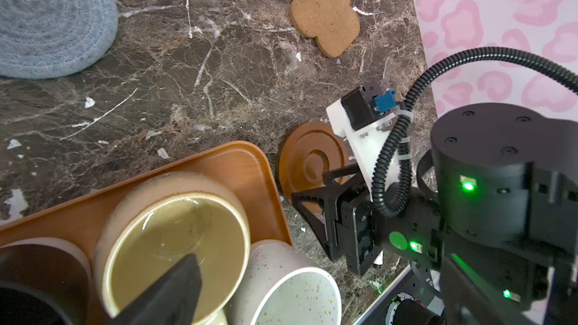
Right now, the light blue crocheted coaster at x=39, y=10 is 0.273 m from the gripper tips.
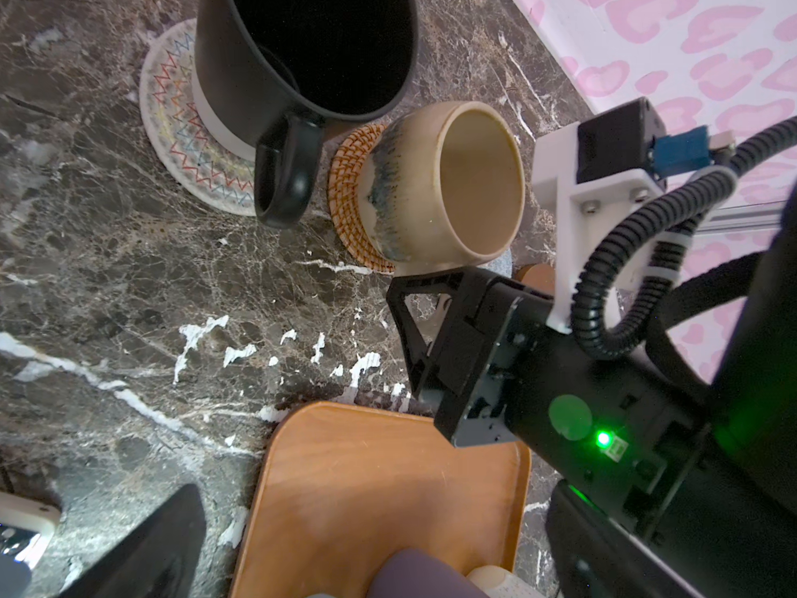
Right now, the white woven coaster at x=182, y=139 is 0.200 m from the gripper tips.
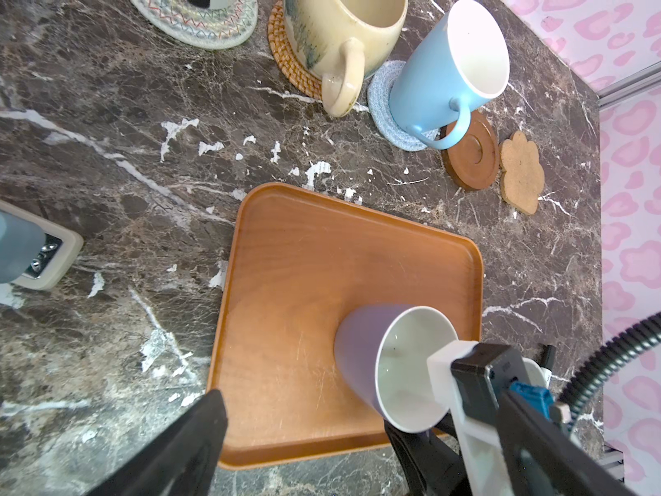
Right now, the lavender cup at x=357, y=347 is 0.142 m from the gripper tips.
